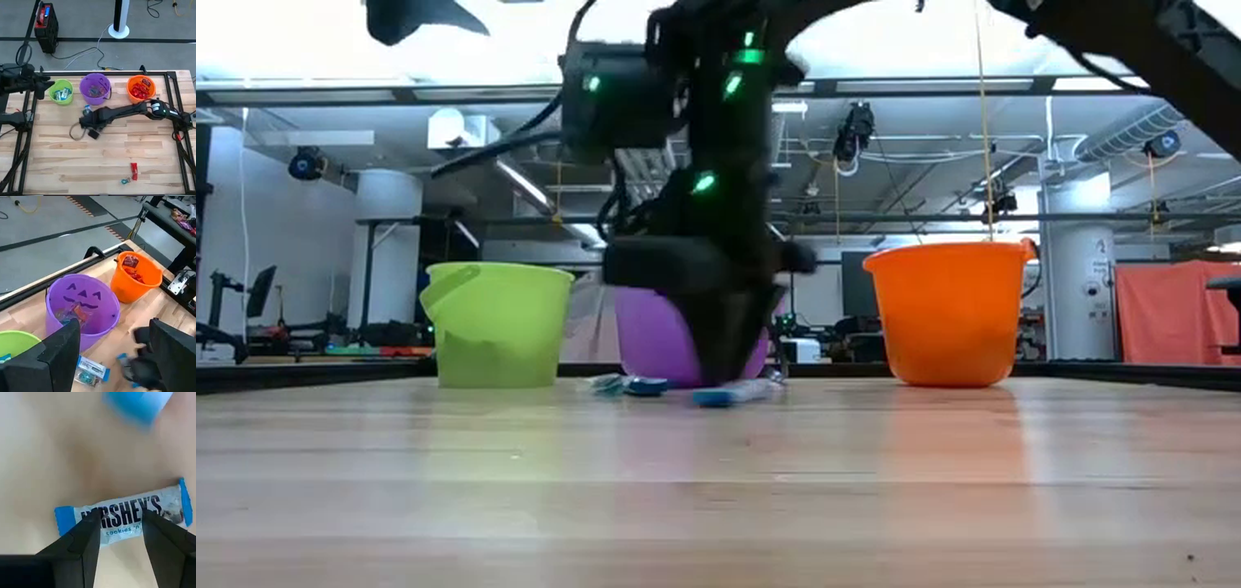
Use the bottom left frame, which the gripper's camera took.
1. What is the depth value of the blue-and-white candy at (122,516)?
A) 111 mm
B) 217 mm
A)
